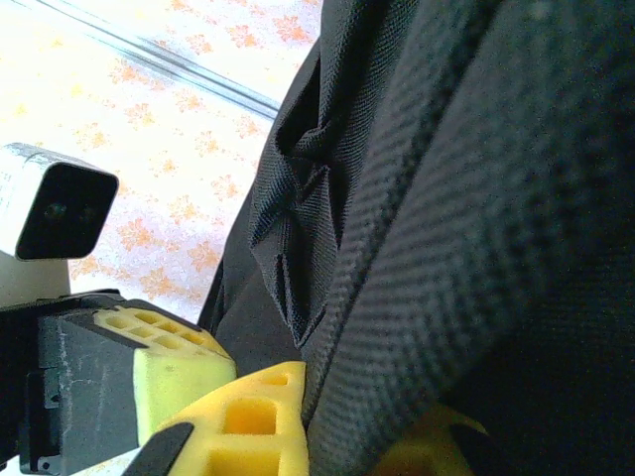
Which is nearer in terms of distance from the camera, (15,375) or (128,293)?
(15,375)

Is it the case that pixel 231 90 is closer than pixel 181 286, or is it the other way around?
pixel 181 286

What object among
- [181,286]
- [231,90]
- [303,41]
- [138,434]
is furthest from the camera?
[231,90]

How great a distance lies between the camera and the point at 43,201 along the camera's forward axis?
15.2 centimetres

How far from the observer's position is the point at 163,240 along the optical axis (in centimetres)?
70.1

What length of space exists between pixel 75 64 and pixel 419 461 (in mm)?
842

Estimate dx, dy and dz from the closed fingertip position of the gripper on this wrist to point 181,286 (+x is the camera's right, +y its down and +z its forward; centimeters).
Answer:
(-25.5, 5.8, 60.8)

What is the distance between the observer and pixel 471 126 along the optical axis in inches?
1.54

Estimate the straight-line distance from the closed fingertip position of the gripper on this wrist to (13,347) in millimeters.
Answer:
126

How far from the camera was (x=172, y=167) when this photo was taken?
72.7 centimetres

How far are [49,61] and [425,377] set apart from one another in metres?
0.849

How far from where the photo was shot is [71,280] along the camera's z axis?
0.631 meters

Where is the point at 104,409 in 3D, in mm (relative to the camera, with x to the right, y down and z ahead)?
(-79, 63, 139)

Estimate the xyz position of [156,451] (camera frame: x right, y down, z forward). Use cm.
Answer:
(-2.4, 3.2, 5.6)

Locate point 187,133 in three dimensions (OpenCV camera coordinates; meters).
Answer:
(-0.261, -0.196, 0.748)

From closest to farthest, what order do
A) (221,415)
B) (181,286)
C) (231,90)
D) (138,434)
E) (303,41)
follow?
(221,415), (138,434), (303,41), (181,286), (231,90)

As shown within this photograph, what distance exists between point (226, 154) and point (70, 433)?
2.240 ft

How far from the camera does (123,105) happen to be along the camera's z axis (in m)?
0.707

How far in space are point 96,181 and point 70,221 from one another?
2.1 centimetres

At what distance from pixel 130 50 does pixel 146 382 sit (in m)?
0.756

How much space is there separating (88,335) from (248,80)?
27.94 inches

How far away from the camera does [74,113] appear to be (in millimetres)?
671

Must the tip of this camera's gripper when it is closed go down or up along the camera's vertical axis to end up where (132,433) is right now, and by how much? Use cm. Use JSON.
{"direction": "down", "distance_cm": 3.6}

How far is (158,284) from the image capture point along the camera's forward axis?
2.249 feet

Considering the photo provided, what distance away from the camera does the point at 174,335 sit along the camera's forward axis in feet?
0.534

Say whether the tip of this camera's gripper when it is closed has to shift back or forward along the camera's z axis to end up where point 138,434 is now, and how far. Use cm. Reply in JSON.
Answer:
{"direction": "forward", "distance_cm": 4.3}

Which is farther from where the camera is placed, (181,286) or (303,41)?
(181,286)
